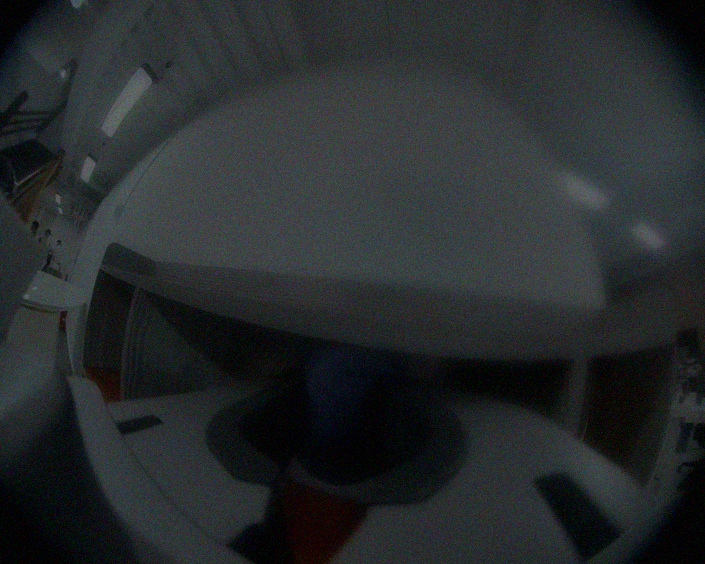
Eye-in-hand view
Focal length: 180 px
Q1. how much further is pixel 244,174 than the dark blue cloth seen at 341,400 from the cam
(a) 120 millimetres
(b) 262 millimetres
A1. (b) 262 millimetres

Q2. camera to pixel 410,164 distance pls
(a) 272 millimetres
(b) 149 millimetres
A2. (a) 272 millimetres

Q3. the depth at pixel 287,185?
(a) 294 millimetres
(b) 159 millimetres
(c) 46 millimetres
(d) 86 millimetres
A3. (a) 294 millimetres

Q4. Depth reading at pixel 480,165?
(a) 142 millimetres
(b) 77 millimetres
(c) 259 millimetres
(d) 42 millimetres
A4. (c) 259 millimetres

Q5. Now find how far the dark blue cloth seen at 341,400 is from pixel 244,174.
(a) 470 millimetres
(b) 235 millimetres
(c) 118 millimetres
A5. (a) 470 millimetres

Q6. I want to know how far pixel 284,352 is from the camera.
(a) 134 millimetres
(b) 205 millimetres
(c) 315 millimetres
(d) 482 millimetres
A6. (b) 205 millimetres

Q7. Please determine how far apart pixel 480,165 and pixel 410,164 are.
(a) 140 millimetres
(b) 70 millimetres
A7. (a) 140 millimetres

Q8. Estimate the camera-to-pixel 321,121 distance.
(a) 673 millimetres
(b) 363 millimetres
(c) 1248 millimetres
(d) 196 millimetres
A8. (b) 363 millimetres

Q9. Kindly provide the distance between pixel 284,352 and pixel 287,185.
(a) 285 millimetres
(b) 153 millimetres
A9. (a) 285 millimetres

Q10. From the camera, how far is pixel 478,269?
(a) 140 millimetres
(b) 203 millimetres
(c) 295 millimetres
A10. (b) 203 millimetres

